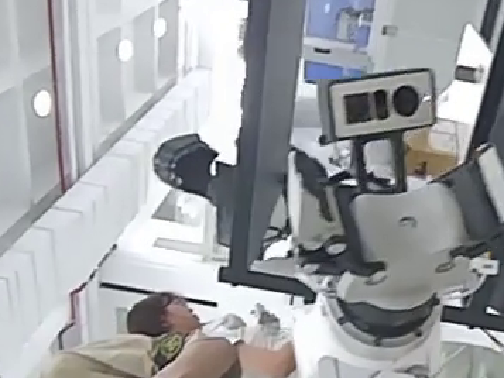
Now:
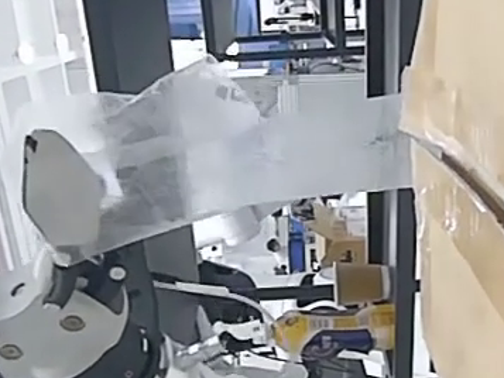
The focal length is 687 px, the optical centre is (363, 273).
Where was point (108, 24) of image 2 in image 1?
out of view
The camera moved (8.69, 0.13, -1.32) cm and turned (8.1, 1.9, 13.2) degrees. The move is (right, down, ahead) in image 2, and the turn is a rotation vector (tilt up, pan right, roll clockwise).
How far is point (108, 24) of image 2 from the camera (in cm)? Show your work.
Match in image 1: out of view, so can't triangulate
Estimated depth ≈ 72.5 cm
